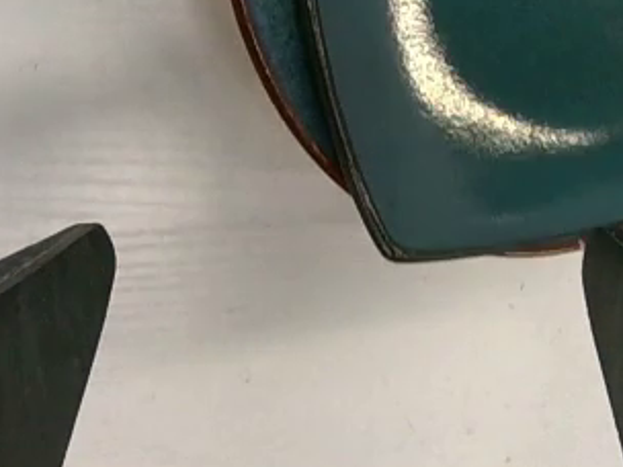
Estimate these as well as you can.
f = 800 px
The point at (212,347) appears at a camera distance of 26.0 centimeters.
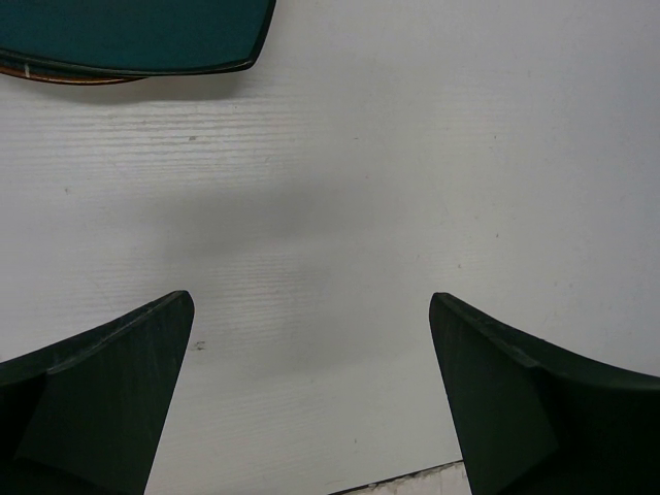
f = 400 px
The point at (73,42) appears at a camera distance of 17.5 centimeters.
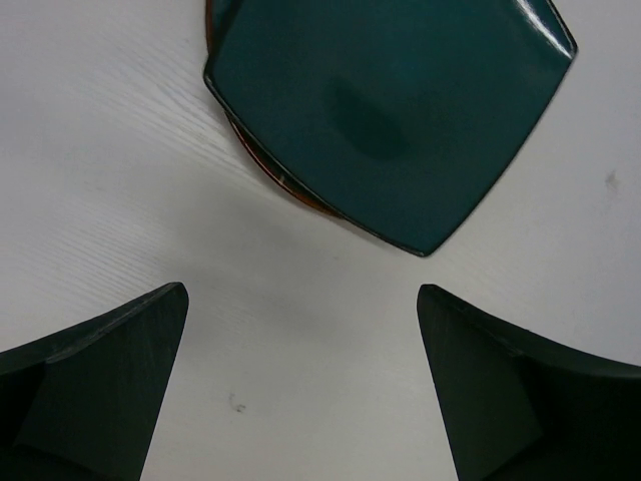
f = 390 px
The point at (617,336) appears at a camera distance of 36.7 centimeters.
